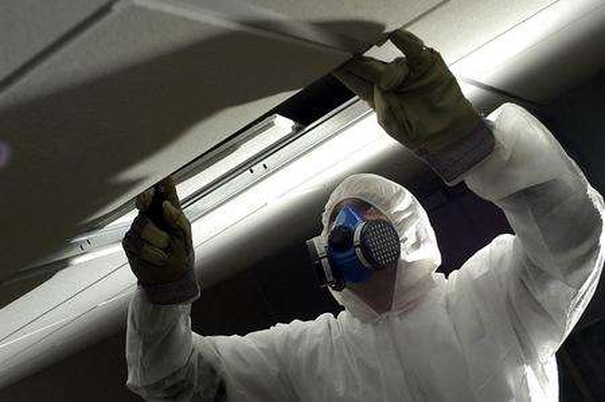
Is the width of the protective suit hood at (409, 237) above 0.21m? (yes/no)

Yes.

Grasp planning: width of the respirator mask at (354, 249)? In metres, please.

0.17m.

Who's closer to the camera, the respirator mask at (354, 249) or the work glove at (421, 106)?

The work glove.

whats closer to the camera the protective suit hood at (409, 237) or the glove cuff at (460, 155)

The glove cuff.

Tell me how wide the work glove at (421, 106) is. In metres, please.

0.12m.

